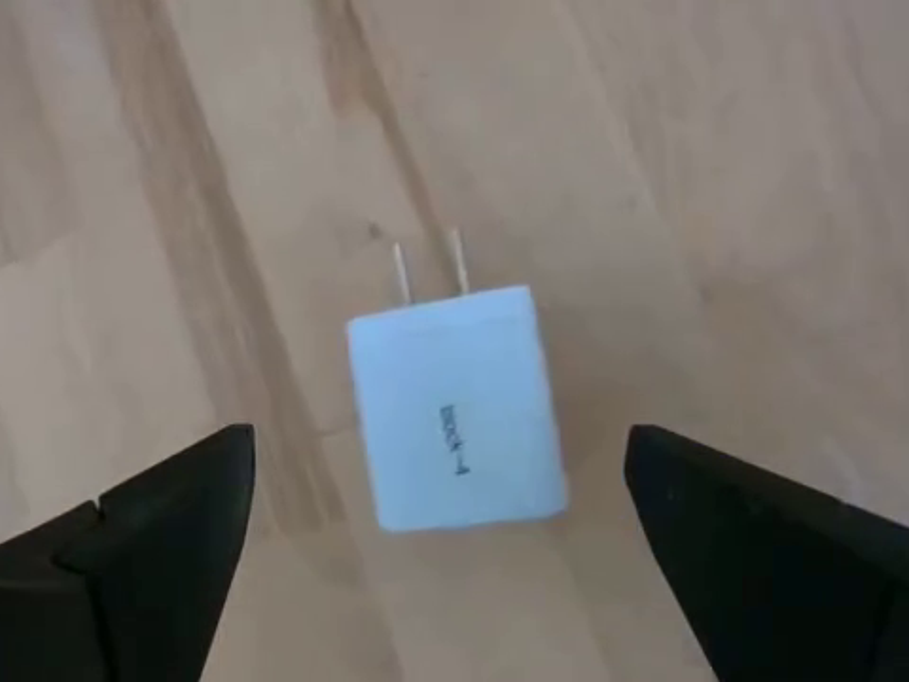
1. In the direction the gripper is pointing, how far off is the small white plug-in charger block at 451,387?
1.0 centimeters
